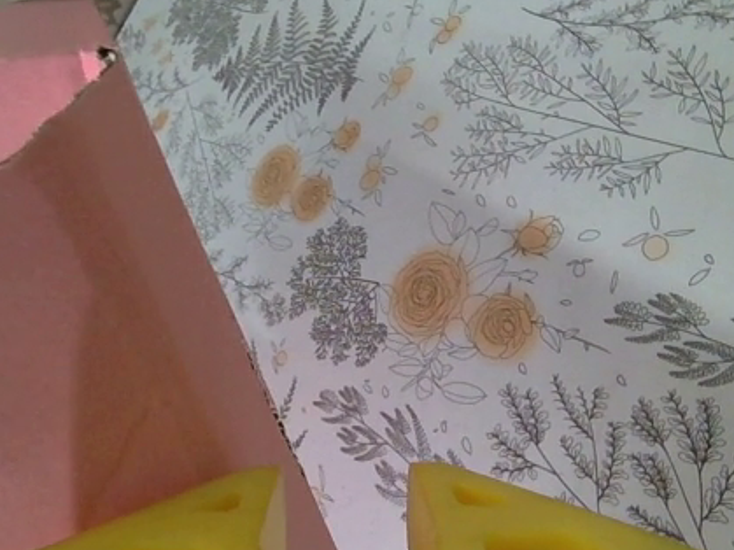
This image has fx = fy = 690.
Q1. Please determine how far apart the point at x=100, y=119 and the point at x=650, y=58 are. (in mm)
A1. 254 millimeters.

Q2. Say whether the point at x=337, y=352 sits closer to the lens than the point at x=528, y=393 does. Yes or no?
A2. No.

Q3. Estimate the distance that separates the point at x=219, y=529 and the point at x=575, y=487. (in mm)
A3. 194 millimeters.

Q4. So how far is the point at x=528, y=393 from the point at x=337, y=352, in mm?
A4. 102 millimeters.

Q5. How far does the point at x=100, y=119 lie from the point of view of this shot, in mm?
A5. 73 millimeters.

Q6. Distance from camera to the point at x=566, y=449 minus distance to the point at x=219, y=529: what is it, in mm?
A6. 173 millimeters.

